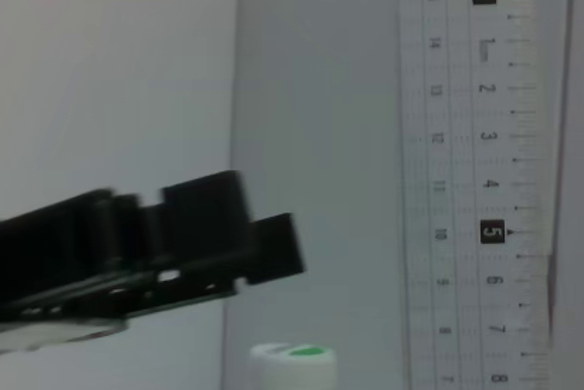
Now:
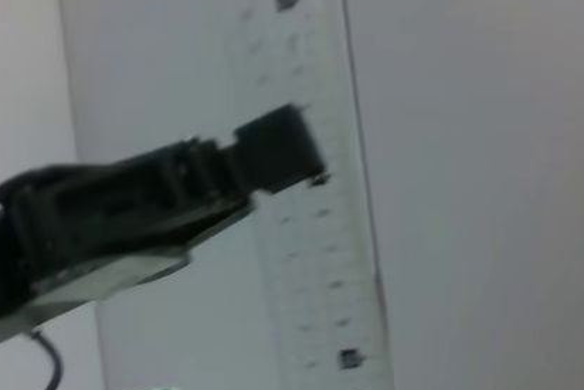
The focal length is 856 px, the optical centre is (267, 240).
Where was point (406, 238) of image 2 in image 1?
out of view
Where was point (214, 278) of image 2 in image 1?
[358, 223]
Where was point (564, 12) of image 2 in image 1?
out of view
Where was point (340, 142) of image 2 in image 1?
[532, 97]
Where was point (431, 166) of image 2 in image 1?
out of view
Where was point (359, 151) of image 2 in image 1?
[553, 109]
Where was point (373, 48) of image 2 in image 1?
out of view
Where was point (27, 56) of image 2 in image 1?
out of view
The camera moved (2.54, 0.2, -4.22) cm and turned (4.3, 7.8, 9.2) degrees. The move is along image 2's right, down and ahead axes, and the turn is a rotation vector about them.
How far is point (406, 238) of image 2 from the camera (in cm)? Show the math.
Same point in image 1: out of view, so can't triangulate
Depth ≈ 55.2 cm
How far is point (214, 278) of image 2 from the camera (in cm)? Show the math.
Same point in image 1: (358, 223)
Lens distortion: small
Without the rotation = (358, 223) rotated by (-4.3, -7.8, -9.2) degrees = (243, 282)
Disparity in x = 243 - 214 = 29 px
Pixels from centre = 243 - 267 = -24 px
Depth = (focal length * move right - pixels from centre * move ahead) / disparity = (856 * 2.54 - (-24) * (-4.22)) / 29 = (2174.24 - 101.28) / 29 = 2072.96 / 29 = 71.5 cm
